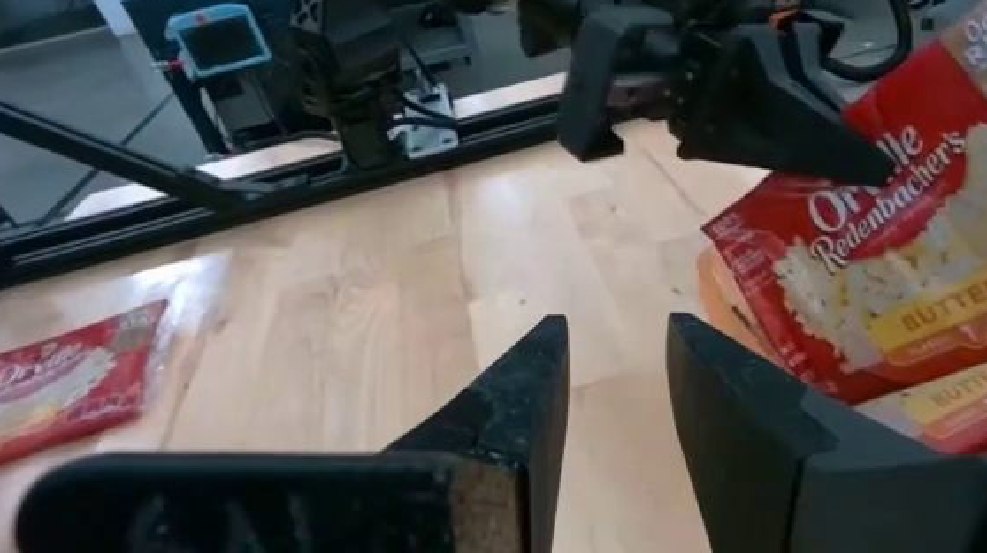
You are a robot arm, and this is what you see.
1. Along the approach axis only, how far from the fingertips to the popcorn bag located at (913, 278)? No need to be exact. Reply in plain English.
Estimated 110 mm.
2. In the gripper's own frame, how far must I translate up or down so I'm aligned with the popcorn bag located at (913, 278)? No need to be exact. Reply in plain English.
The gripper should go 39 mm down.
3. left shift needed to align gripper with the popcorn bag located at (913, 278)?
Nope
